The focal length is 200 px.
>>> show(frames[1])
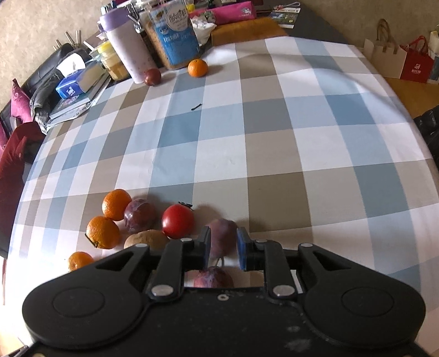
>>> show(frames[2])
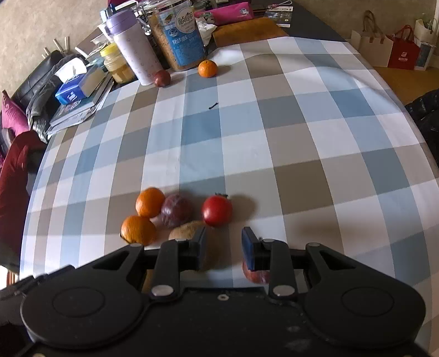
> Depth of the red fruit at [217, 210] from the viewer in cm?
22.0
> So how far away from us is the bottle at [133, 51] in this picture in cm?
34.4
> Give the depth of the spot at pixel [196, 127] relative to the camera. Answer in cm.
32.1
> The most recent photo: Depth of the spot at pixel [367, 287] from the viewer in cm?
4.7
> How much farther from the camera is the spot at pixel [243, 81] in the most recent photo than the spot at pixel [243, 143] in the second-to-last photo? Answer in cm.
9.0
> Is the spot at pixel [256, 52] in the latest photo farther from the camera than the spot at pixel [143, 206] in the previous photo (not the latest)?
Yes.
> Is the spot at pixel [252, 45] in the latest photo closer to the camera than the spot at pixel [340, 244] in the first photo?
No.
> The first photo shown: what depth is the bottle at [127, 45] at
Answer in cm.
32.9
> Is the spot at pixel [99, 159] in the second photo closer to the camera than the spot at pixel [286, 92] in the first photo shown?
No.
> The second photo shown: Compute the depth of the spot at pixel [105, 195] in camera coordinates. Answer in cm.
30.8
